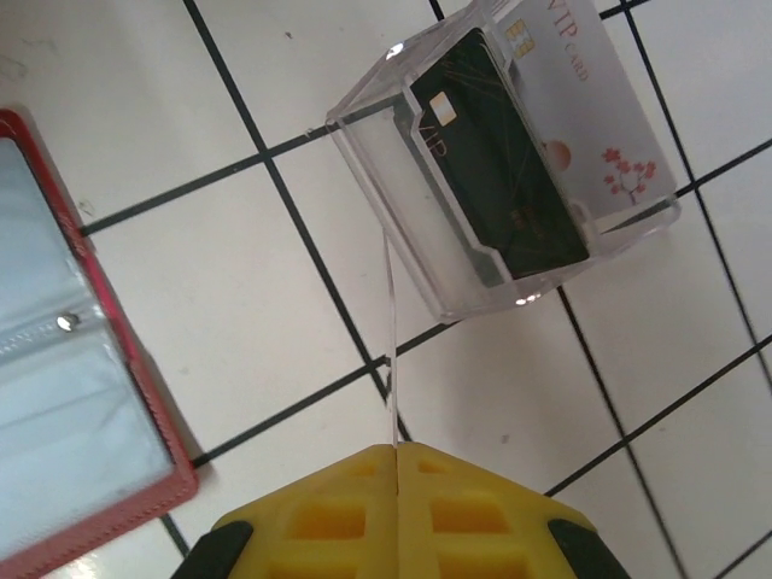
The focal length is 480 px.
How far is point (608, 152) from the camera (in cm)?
17.7
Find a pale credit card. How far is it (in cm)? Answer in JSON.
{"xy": [585, 113], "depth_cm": 17.6}
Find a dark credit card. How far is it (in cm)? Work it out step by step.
Position in the image: (475, 135)
Edge pixels: (440, 60), (542, 270)
Size in pixels = √((542 - 440)² + (270 - 60)²) = 233 px
Real size ≈ 8.9 cm
Depth = focal length × real size / size in pixels = 480 × 8.9 / 233 = 18.3 cm
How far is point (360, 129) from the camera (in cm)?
20.5
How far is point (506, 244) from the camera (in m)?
0.196
